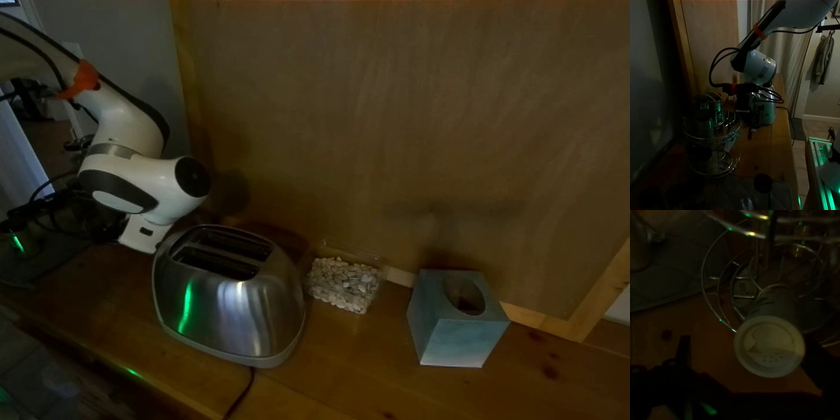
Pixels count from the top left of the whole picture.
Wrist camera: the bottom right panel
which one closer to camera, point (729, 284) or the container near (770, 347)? That's the container near (770, 347).
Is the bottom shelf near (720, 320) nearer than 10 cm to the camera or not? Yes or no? no
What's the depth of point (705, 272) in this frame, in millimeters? 280 mm or so.
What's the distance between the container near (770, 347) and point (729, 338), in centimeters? approx 11 cm
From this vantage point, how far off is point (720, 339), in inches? Somewhere near 9 in.
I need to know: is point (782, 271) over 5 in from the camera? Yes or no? yes
